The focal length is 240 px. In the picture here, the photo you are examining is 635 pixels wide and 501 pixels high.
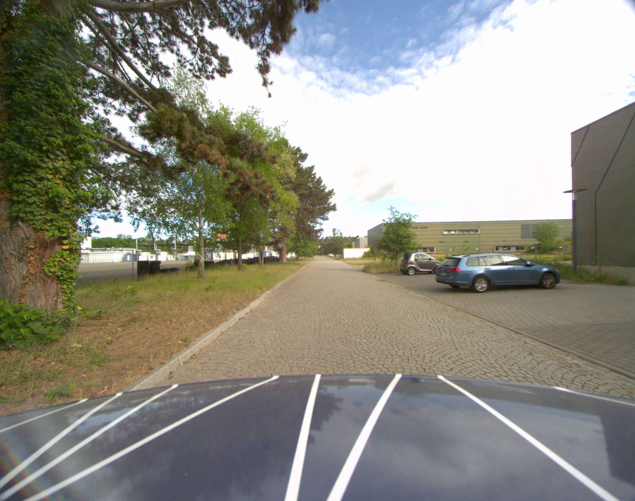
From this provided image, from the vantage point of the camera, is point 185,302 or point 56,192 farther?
point 185,302

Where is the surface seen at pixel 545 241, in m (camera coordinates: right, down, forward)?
(51.55, -2.10, 53.29)

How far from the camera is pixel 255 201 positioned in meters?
8.28

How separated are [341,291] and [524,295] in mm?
6798

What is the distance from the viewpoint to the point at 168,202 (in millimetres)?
13996

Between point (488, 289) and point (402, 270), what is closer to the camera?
point (488, 289)

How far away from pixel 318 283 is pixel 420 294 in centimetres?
562

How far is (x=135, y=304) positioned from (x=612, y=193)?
85.5 ft

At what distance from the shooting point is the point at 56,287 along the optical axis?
12.1 ft

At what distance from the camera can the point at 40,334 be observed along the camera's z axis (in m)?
3.53

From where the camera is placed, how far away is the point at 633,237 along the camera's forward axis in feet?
46.6

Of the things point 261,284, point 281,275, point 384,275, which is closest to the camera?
point 261,284

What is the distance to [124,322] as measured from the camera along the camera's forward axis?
473 cm

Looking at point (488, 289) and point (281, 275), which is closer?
point (488, 289)

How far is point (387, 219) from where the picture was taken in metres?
21.1

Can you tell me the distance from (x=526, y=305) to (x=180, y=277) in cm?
1535

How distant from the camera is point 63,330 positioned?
3.37 m

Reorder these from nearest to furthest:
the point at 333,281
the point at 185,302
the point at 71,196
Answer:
the point at 71,196
the point at 185,302
the point at 333,281

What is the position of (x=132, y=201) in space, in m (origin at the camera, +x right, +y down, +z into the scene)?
(-6.93, -1.83, 9.05)

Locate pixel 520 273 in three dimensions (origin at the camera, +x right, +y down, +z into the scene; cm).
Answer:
(763, 88, 884)

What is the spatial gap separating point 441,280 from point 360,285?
3891 millimetres

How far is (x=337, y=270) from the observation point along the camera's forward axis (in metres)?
23.1

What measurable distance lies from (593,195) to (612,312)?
16254 mm
